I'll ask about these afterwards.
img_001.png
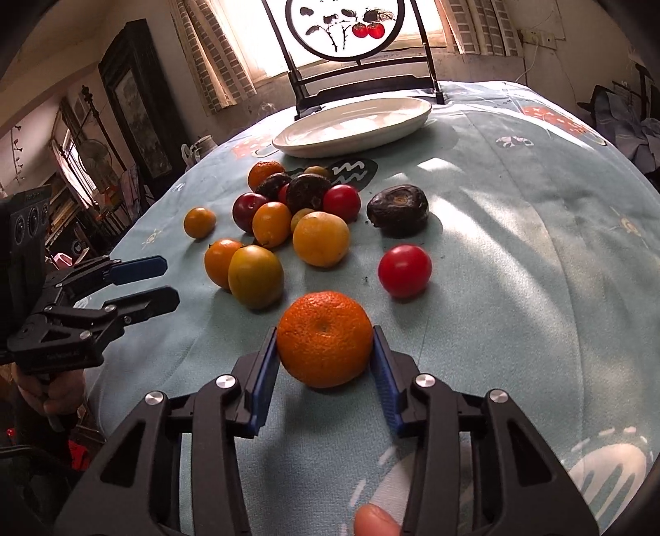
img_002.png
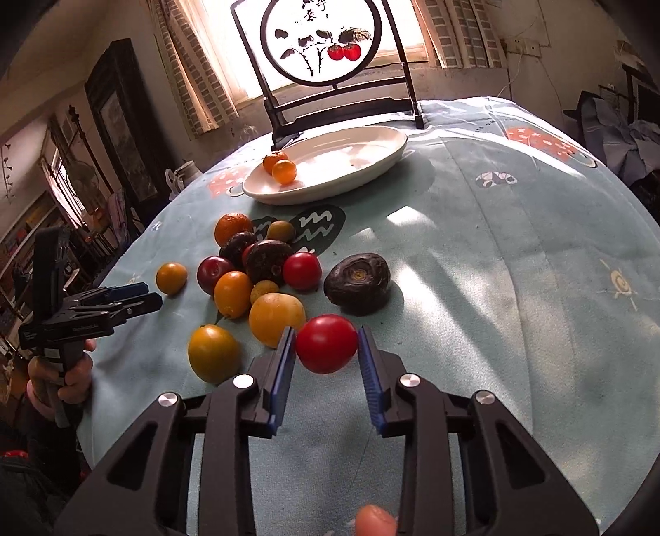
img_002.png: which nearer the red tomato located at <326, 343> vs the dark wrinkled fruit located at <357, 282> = red tomato
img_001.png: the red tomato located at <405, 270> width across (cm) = 3.0
